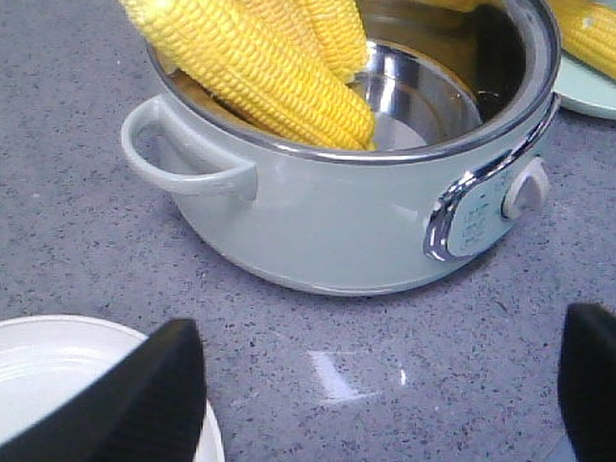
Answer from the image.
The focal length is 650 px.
Input: How far should you strafe to line up with the pale plate near (35, 361)?
A. right 7.1 in B. left 7.1 in
Output: B
Input: How far the fingers are from the corn near (221, 45)?
A. 13.4 in B. 9.4 in
Output: B
Input: How much reach is still needed along the approach axis to get level with the pale plate near (35, 361)?
A. 7.7 in B. 1.7 in C. 4.7 in D. 2.8 in
Output: A
Input: Going by the picture from the wrist, should the gripper shift up or shift down to point at the pale plate near (35, 361)?
A. up B. down
Output: B
